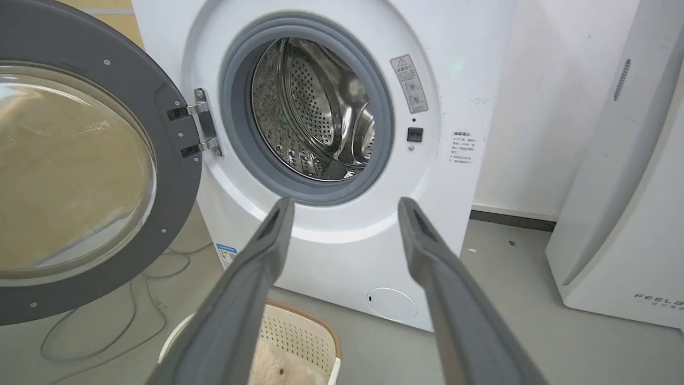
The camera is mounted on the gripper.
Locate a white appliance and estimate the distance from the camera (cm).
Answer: (614, 213), 51.9 centimeters
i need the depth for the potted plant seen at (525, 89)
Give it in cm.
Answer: No potted plant in view, so I can't say.
